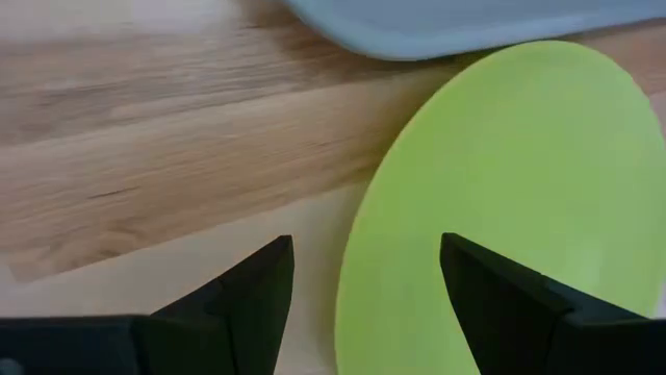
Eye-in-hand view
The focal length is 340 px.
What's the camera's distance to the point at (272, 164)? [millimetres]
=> It's roughly 149 millimetres from the lens.
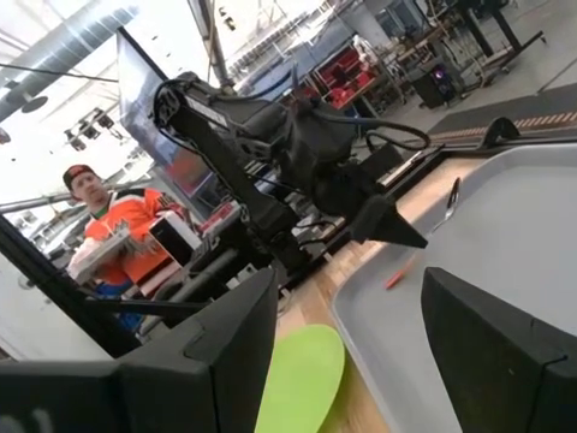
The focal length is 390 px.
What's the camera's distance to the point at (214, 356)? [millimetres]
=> It's roughly 65 millimetres from the lens.
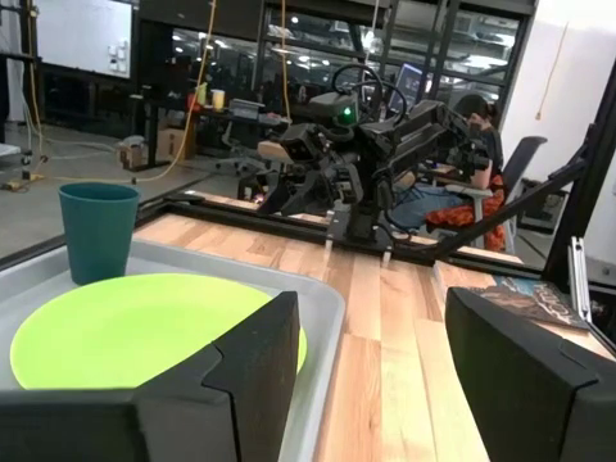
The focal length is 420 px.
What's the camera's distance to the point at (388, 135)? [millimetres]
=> It's roughly 689 millimetres from the lens.
